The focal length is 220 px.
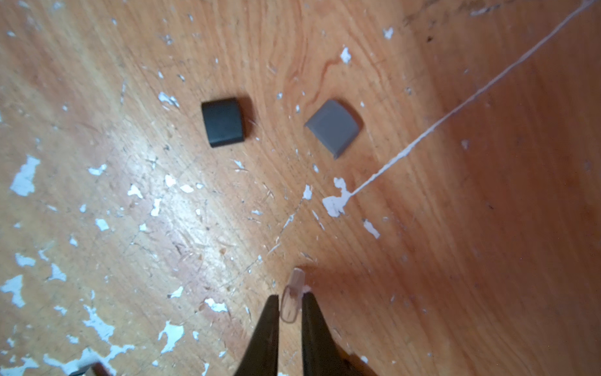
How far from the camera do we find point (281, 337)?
11.7 cm

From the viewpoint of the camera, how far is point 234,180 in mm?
98

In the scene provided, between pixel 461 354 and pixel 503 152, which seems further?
pixel 461 354

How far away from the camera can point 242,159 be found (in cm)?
9.7

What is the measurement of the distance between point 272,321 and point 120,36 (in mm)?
120

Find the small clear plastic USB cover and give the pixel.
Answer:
[294,278]

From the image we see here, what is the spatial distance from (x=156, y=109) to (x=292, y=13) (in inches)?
2.67

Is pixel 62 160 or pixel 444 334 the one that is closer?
pixel 62 160

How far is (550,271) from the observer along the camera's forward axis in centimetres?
11.4

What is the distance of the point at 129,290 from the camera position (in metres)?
0.108

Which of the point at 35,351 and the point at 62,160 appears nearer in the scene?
the point at 62,160

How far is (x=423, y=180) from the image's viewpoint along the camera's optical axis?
102 millimetres

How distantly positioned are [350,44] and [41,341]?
20.7cm

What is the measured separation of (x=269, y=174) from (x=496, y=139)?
0.101 m

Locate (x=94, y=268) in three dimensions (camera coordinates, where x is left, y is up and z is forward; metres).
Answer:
(0.102, -0.037, 0.105)

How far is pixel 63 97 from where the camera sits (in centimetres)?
8.8

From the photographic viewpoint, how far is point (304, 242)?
10.6 cm

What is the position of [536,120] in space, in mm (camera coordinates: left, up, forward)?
(-102, 27, 98)
